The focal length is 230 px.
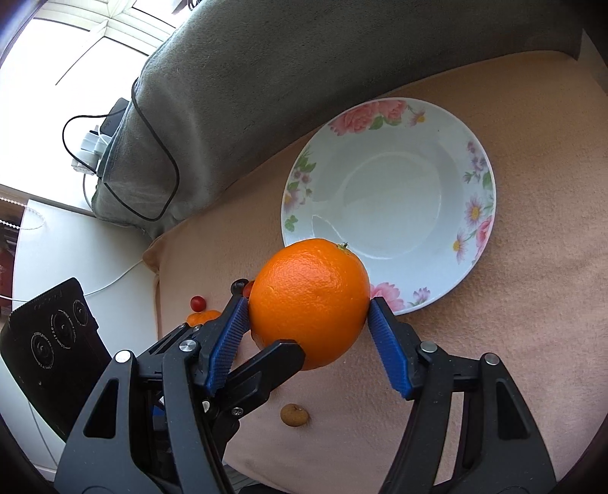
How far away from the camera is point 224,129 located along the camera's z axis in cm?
19.1

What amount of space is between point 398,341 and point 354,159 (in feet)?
0.536

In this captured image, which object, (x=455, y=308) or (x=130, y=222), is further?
(x=130, y=222)

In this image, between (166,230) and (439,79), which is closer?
(439,79)

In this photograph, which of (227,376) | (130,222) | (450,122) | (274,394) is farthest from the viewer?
(130,222)

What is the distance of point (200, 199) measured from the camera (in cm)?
32.7

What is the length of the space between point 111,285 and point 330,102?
51.5 centimetres

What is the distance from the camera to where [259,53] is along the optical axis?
129 mm

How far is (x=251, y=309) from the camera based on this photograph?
11.0 cm

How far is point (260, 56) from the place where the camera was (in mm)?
131

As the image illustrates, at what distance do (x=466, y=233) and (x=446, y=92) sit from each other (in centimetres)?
13.4

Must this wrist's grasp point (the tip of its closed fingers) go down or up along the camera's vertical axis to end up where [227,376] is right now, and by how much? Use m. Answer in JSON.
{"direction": "down", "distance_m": 0.017}

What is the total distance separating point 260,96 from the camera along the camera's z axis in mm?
167

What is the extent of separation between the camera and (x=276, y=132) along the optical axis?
216 mm

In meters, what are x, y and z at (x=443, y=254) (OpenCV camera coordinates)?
(0.090, 0.009, 0.132)

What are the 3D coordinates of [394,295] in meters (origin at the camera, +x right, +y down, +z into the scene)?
(0.059, 0.036, 0.144)

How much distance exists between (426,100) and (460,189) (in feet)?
0.314

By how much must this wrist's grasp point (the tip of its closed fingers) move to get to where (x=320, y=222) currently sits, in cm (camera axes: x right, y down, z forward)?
(1.2, -5.1, 7.6)

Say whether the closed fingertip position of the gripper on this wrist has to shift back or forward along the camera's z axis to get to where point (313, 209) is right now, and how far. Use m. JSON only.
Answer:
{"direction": "forward", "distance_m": 0.079}

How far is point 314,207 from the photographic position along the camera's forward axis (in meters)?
0.209

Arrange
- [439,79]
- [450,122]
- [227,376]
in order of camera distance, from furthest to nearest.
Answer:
[439,79]
[450,122]
[227,376]

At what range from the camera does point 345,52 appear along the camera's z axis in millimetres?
136

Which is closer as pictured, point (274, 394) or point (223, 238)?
point (274, 394)

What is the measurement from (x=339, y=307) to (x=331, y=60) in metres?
0.175

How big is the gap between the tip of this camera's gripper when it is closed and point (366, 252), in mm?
75

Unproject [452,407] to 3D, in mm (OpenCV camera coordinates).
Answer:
(107, 121, 111)

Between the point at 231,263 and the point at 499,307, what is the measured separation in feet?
0.953
